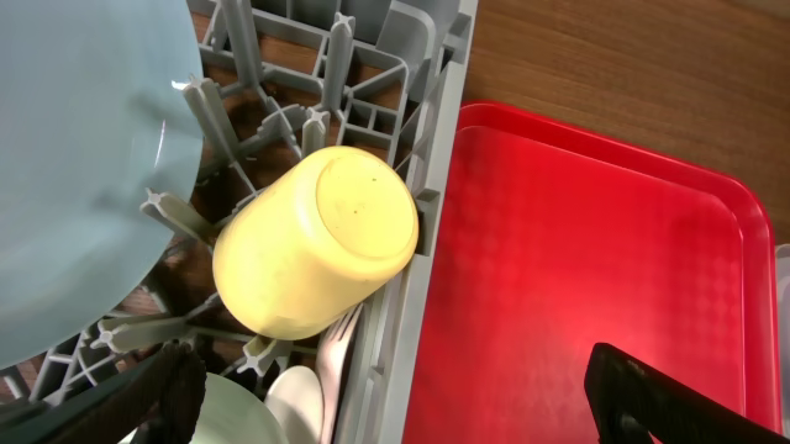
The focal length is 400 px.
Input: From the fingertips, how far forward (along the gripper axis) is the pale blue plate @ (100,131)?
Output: about 4.3 inches
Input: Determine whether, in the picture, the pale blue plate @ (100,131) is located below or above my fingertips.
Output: above
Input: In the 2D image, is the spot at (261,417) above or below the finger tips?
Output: below
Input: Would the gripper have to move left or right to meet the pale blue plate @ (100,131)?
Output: left
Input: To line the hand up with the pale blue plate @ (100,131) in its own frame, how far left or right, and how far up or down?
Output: 5.3 inches to the left, 1.2 inches up
